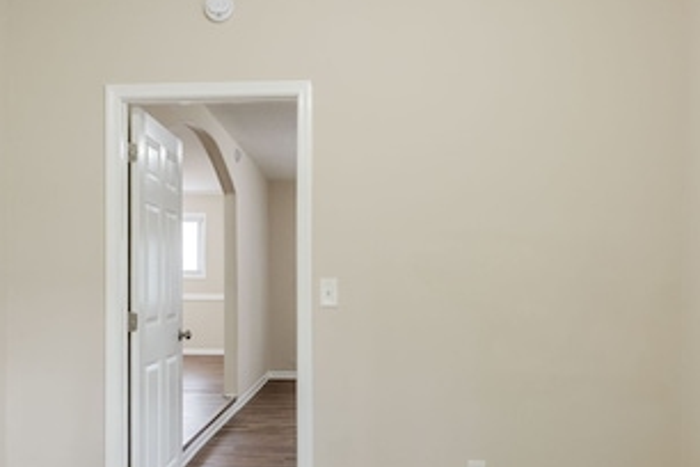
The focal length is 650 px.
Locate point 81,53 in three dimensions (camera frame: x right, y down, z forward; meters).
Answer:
(-1.17, -0.77, 2.88)

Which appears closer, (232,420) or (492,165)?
(492,165)

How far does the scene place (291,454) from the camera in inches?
178

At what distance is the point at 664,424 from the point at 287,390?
196 inches

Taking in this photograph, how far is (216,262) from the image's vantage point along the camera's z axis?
394 inches

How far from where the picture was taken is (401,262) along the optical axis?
2.82 meters

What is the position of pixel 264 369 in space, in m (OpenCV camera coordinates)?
(-1.06, 1.68, 7.79)

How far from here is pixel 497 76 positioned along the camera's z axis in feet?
9.43

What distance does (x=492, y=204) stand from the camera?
112 inches

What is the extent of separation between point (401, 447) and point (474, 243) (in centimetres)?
94

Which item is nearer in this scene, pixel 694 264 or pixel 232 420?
pixel 694 264

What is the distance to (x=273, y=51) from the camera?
2870 mm

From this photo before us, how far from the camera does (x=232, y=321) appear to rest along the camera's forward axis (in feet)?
21.4

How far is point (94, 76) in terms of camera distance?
2866mm

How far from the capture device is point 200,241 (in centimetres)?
1003

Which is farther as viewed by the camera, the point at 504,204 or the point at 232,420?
the point at 232,420

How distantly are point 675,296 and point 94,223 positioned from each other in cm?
255

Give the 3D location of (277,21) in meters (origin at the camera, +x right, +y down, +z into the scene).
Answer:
(-0.31, -0.90, 2.88)

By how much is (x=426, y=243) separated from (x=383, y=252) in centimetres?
19

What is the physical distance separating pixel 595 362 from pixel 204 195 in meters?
8.06

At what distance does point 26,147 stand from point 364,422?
190 centimetres
